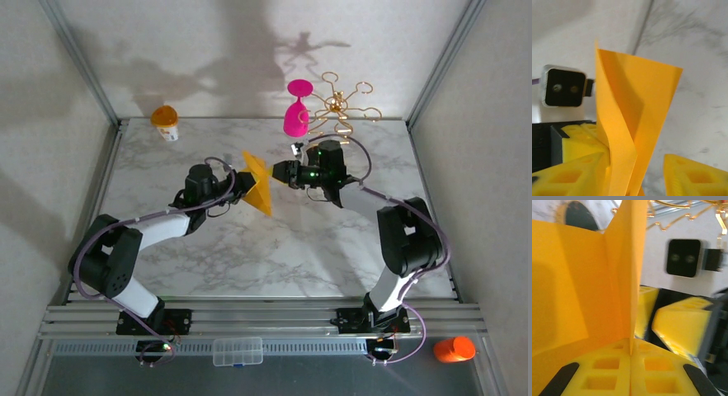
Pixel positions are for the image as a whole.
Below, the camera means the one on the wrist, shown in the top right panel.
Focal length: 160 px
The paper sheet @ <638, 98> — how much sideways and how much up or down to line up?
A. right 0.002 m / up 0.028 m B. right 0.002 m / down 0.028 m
A
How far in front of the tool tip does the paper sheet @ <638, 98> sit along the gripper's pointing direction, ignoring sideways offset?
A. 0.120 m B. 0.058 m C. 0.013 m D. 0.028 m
D
